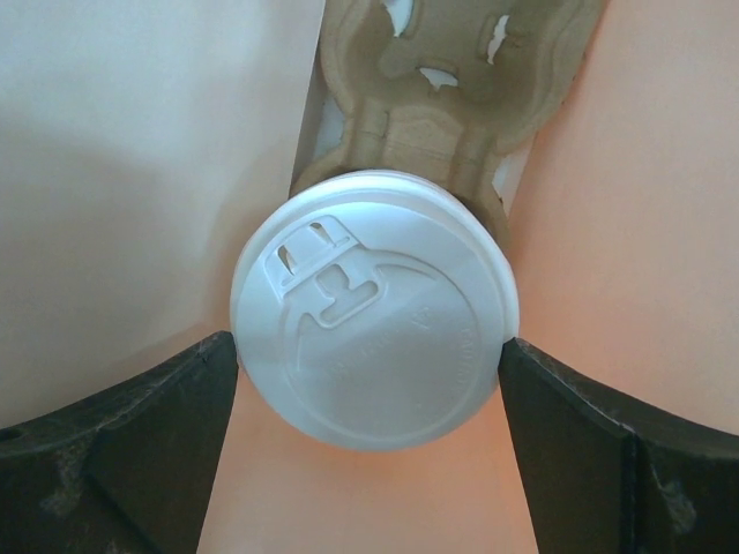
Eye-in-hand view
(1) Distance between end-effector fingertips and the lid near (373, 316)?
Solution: Measured at the fingertips, my distance to the lid near (373, 316) is 20 mm.
